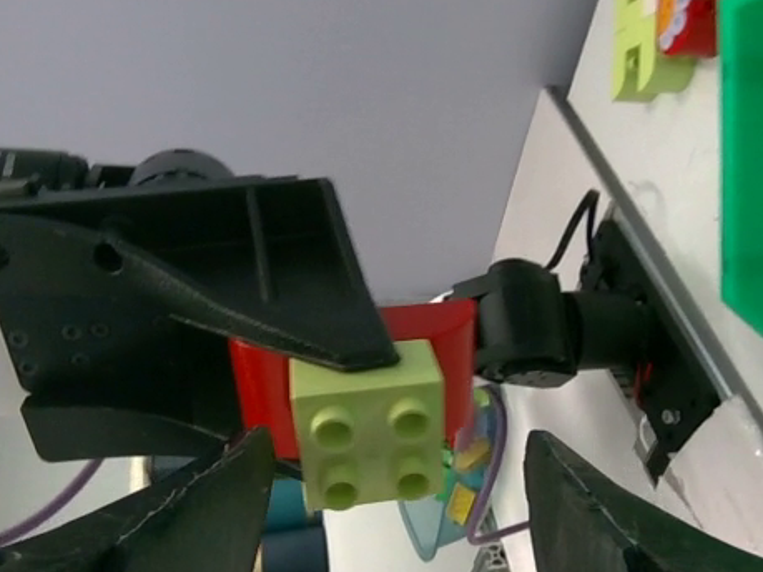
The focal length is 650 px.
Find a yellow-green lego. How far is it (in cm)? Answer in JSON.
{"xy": [368, 426], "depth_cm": 13.8}
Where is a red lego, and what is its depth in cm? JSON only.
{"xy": [679, 20], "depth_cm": 40.8}
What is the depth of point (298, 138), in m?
0.668
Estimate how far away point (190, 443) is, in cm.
19.0
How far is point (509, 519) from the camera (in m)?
0.852
